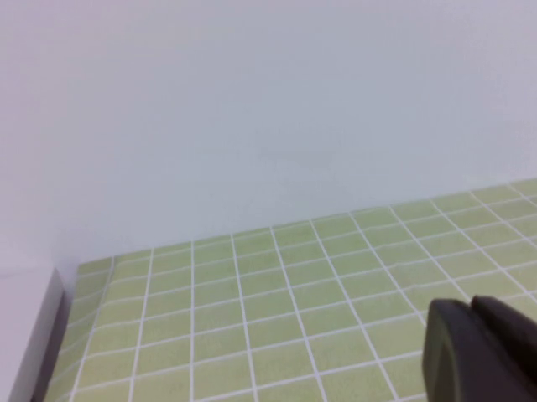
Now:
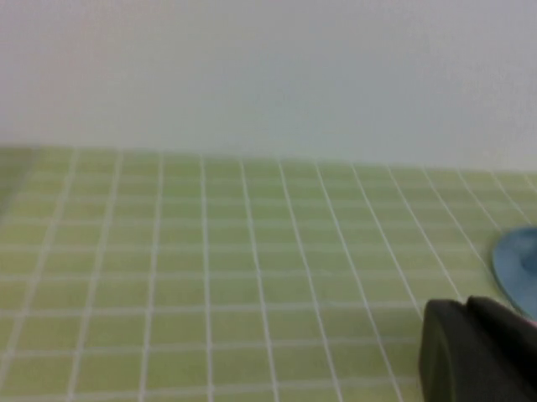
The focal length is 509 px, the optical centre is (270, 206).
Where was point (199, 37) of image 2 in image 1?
[241, 109]
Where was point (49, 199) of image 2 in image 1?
[134, 300]
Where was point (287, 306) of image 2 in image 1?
[401, 349]
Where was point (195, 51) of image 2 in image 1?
[241, 124]
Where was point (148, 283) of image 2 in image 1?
[244, 357]
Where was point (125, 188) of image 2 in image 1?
[203, 274]
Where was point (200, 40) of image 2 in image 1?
[243, 112]
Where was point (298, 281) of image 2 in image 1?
[405, 322]
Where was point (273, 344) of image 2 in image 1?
[398, 393]
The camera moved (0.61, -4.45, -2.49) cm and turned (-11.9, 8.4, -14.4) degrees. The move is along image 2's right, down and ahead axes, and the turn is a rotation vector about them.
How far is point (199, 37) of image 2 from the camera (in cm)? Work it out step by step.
Same point in image 1: (241, 109)
Lens distortion: small
Corrected for the turn = (241, 109) rotated by (11.9, -8.4, 14.4) degrees = (202, -23)
Parallax in y = -23 - 37 = -60 px
Pixels from centre = -23 - 206 = -229 px
Depth = (focal length * move down - pixels from centre * move ahead) / parallax = (509 * (-4.45) - (-229) * (-2.49)) / (-60) = (-2265.05 - 570.21) / (-60) = -2835.26 / (-60) = 47.3 cm
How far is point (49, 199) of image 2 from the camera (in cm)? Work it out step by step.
Same point in image 1: (134, 300)
Lens distortion: small
Corrected for the turn = (134, 300) rotated by (11.9, -8.4, 14.4) degrees = (46, 148)
Parallax in y = 148 - 199 = -51 px
Pixels from centre = 148 - 206 = -58 px
Depth = (focal length * move down - pixels from centre * move ahead) / parallax = (509 * (-4.45) - (-58) * (-2.49)) / (-51) = (-2265.05 - 144.42) / (-51) = -2409.47 / (-51) = 47.2 cm
